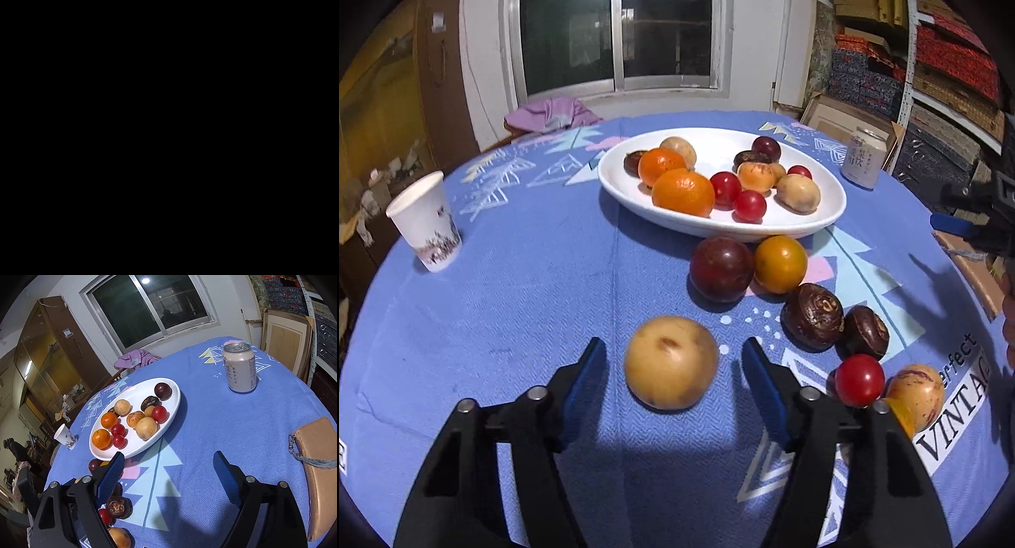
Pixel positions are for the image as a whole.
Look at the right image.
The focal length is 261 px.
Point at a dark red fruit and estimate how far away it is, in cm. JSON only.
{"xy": [722, 269], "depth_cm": 14.3}
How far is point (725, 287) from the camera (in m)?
0.145
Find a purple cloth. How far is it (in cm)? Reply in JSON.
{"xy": [550, 114], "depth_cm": 80.2}
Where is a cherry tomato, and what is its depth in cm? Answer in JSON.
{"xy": [859, 380], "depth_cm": 9.9}
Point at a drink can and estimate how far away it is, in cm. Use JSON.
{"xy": [863, 158], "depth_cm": 27.7}
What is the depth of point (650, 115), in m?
0.487
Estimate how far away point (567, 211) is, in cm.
23.9
